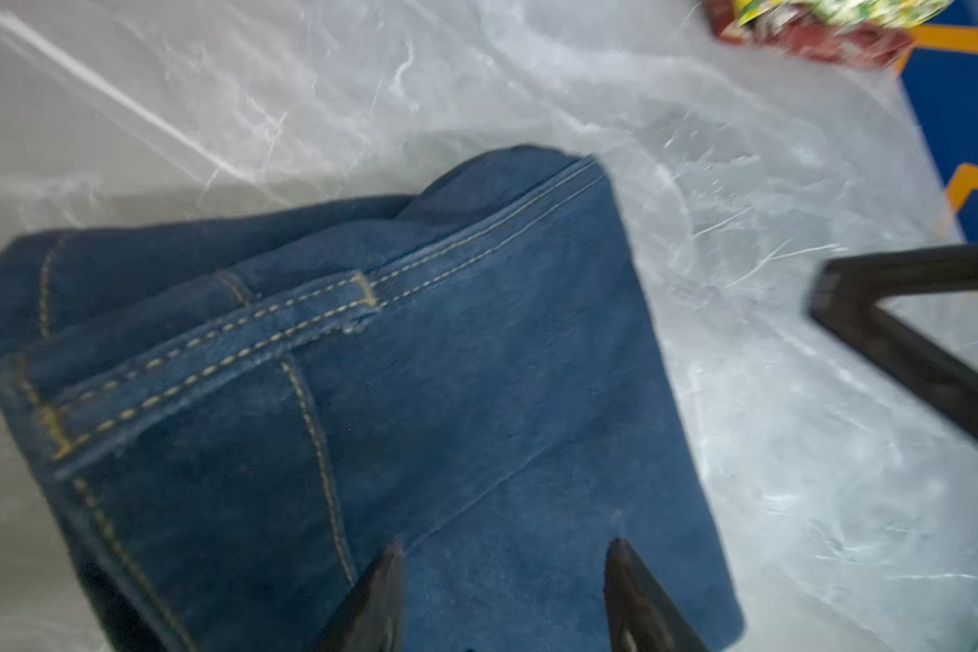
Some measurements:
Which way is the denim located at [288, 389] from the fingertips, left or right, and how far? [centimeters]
My estimate is 6.1 cm to the left.
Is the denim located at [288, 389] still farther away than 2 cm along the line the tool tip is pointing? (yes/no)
yes
